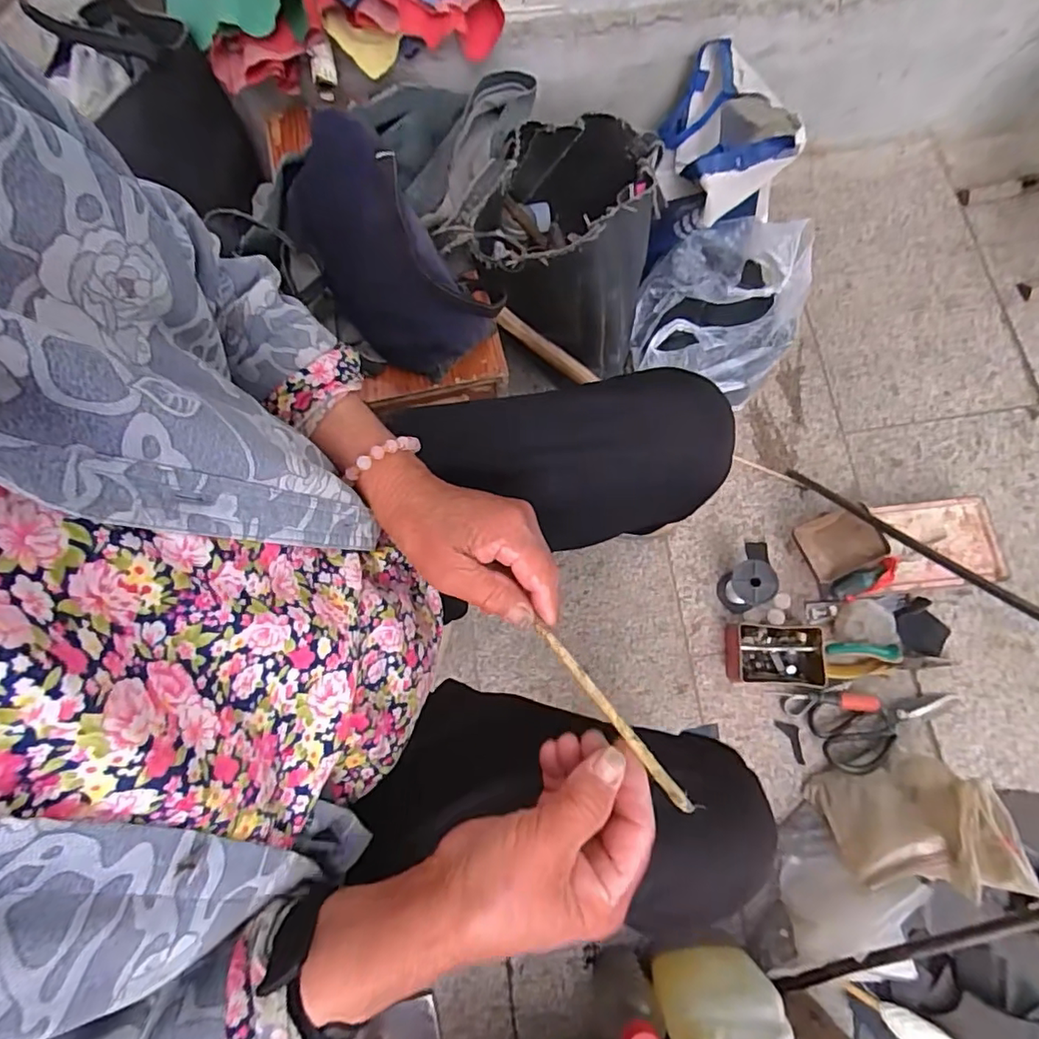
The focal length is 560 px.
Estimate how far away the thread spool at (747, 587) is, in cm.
76.3
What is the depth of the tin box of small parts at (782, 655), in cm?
75.9
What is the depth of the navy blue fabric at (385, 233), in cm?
64.6
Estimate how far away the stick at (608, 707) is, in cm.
29.6
